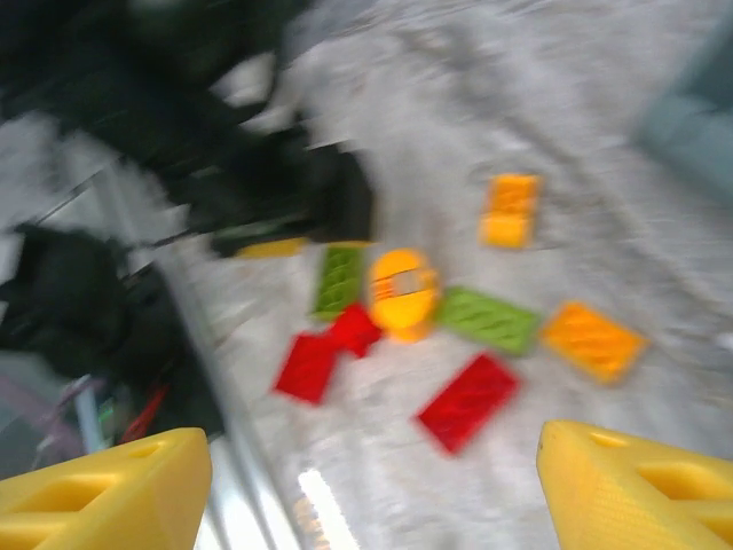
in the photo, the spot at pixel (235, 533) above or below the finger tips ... below
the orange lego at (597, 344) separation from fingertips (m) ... 0.223
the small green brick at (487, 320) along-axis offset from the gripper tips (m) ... 0.196
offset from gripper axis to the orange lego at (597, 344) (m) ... right: 0.138, down: 0.080
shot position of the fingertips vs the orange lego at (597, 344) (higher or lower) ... lower
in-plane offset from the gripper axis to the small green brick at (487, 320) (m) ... right: 0.082, down: 0.087
